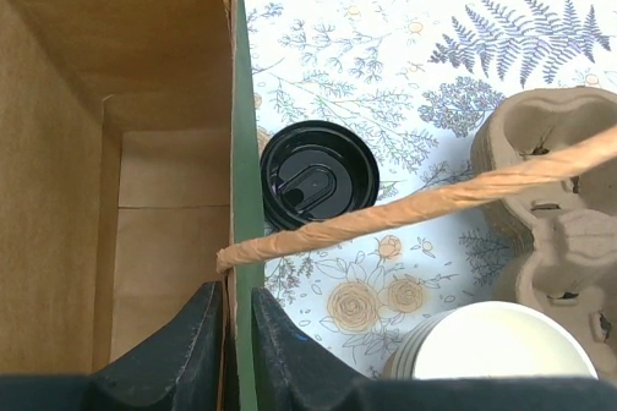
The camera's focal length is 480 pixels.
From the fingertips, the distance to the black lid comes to 23.7 cm.
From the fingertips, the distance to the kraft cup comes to 15.5 cm.
